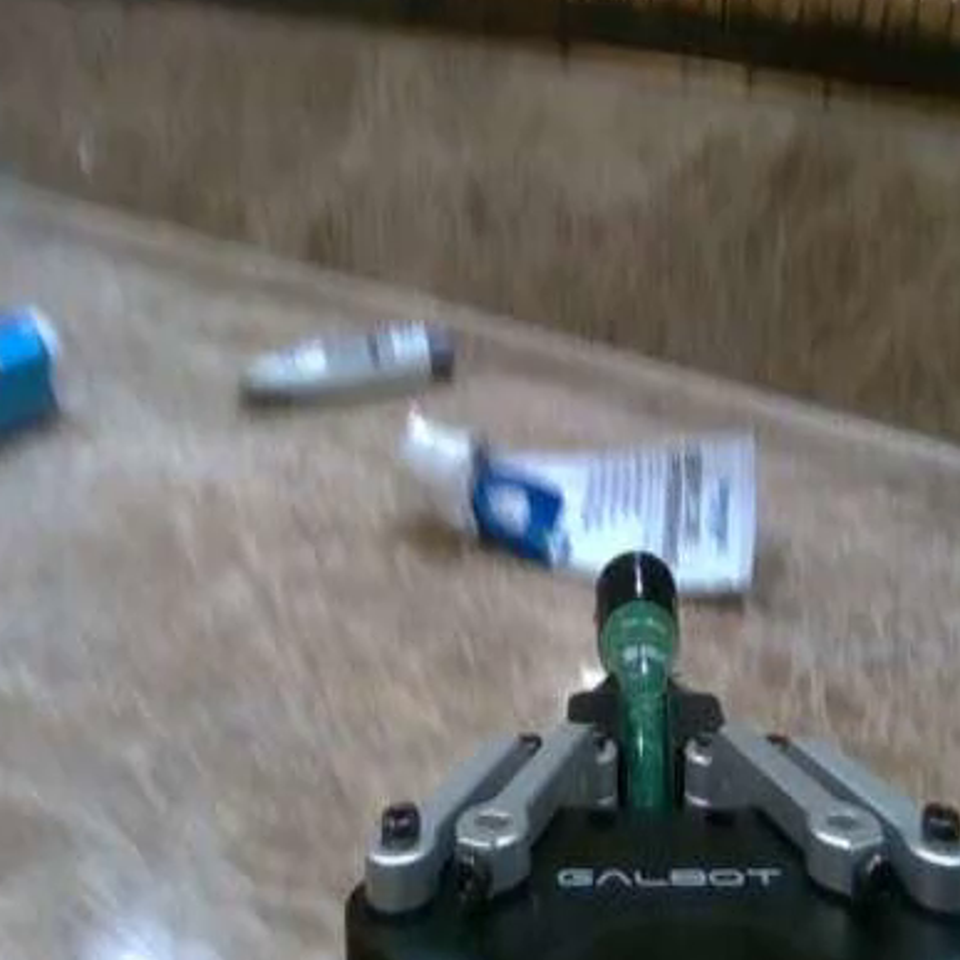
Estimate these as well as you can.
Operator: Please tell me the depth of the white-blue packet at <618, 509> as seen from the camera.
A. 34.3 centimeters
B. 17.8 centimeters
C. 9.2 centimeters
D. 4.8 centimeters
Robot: A
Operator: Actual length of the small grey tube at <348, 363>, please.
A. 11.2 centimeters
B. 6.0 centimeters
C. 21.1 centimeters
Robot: A
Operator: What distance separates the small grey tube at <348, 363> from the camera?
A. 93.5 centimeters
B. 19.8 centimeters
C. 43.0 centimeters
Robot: C
